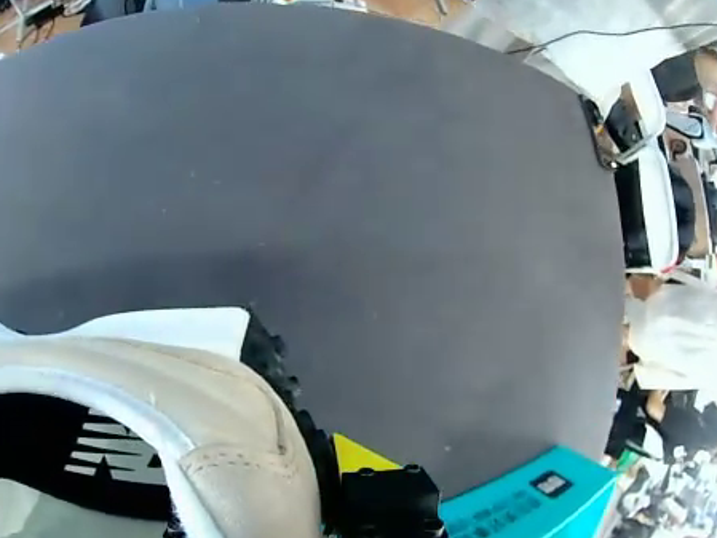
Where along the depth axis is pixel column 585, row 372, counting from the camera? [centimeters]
It's 47.6 centimeters away.
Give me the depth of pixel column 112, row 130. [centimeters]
Looks like 24.3 centimeters.
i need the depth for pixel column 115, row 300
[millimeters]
Maybe 242 millimeters.
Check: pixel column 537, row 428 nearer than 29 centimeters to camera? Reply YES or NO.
NO.
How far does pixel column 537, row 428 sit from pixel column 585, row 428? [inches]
About 7.2 inches, straight-line.
